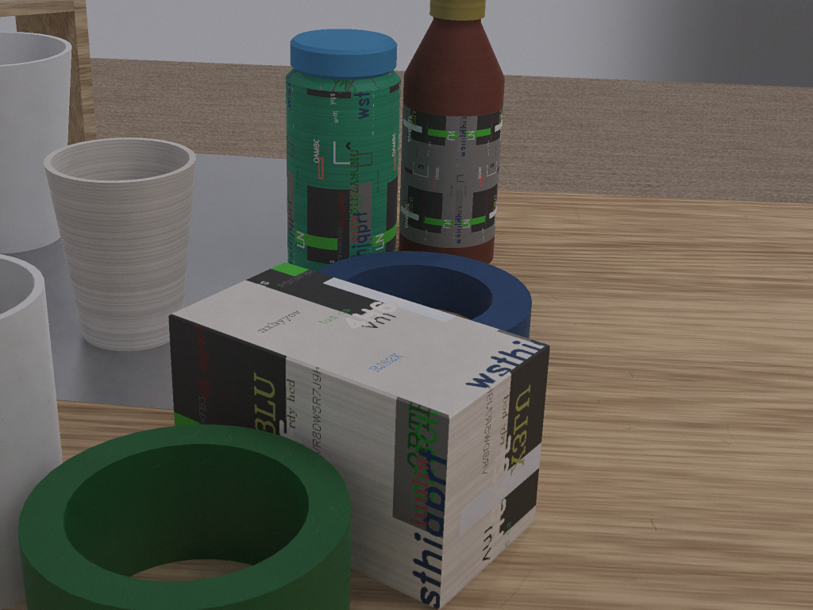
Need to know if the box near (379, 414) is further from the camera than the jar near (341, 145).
No

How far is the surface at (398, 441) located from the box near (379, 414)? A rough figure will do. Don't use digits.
One centimetre

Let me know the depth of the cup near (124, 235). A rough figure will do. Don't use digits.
Fifty-five centimetres

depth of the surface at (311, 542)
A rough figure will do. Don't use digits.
Thirty-six centimetres

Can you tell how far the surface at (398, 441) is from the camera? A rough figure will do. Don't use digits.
Thirty-nine centimetres

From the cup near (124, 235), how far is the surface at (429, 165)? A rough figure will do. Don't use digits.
Nineteen centimetres

